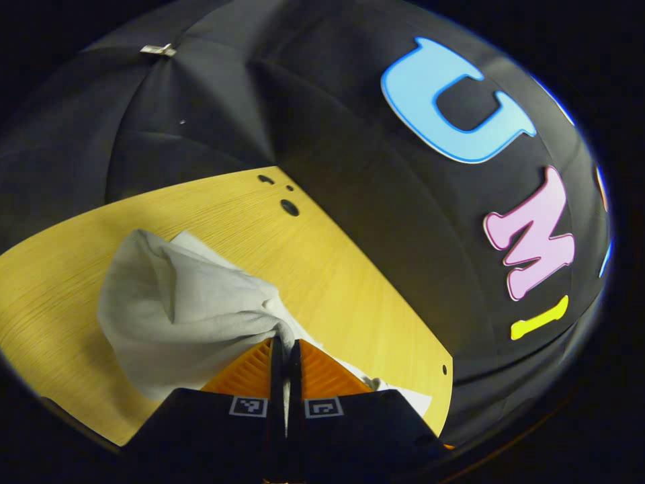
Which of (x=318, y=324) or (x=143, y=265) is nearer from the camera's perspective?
(x=143, y=265)

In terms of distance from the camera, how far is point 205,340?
5.33 inches

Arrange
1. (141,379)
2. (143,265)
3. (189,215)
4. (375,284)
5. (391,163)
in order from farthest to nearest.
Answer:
(375,284)
(391,163)
(189,215)
(143,265)
(141,379)

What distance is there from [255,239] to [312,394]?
0.312 meters

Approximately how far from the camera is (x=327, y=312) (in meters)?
0.356

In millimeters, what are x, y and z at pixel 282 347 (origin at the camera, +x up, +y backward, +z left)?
(-74, -116, 22)

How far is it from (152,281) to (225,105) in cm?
50.8

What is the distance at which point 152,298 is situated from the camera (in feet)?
0.460

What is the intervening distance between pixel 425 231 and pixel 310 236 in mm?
275

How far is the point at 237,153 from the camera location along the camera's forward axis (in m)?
0.517

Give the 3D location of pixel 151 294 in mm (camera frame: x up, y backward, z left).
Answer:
(-55, -142, 151)

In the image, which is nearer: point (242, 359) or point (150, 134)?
point (242, 359)

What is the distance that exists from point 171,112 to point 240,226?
0.405 m

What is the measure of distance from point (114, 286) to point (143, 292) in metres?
0.037

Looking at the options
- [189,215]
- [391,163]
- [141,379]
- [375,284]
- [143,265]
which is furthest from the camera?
[375,284]

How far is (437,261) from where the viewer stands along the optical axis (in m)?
0.489

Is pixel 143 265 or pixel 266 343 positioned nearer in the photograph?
pixel 266 343

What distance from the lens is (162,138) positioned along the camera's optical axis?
37.6 cm

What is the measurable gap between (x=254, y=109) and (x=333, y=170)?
278mm

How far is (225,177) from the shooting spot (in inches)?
16.32

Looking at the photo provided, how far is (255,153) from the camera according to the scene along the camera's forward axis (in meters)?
0.539

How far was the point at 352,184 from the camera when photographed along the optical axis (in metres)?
0.497

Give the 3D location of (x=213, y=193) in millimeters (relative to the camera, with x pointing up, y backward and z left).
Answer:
(103, -351, 197)
